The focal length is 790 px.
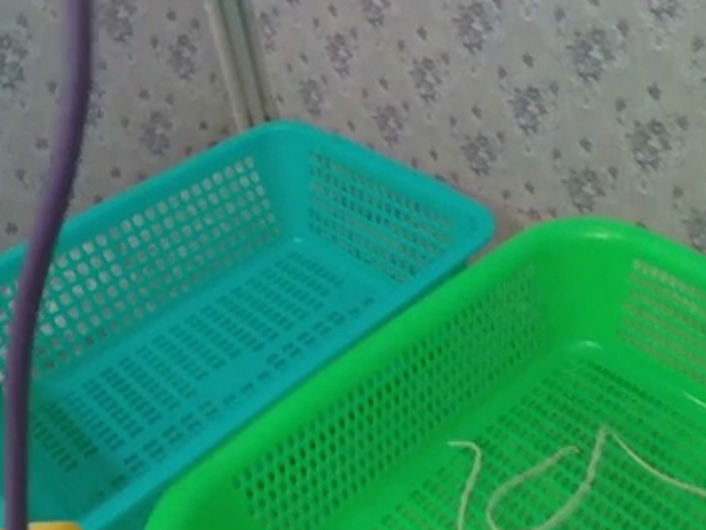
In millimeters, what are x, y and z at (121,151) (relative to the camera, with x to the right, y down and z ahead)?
(-238, -119, 858)

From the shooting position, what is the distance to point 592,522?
1.502 feet

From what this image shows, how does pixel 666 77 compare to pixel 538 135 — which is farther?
pixel 538 135

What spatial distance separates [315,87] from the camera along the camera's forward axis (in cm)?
87.3

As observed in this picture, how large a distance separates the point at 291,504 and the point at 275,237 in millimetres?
310

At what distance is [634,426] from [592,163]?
9.80 inches

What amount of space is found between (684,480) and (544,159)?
1.068ft

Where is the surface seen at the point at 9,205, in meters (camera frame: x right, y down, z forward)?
(-0.322, -0.056, 0.794)

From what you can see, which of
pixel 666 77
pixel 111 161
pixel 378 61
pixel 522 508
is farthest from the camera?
pixel 111 161

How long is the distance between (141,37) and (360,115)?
0.232 m

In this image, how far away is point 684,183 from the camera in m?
0.601

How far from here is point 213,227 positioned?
2.249 ft

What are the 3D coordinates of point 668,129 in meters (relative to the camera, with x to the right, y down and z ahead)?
(0.247, -0.107, 0.586)

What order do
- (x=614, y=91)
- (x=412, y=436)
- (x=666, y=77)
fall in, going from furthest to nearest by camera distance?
1. (x=614, y=91)
2. (x=666, y=77)
3. (x=412, y=436)

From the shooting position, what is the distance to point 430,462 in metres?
0.514

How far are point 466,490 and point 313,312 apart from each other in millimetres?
221

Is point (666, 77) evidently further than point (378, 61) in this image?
No

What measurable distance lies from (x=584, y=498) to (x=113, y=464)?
317mm

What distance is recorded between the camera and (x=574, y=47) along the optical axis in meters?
0.609

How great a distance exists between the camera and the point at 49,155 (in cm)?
80.3

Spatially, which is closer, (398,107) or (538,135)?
(538,135)

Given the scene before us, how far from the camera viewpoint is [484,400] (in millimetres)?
540

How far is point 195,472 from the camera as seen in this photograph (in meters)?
0.424
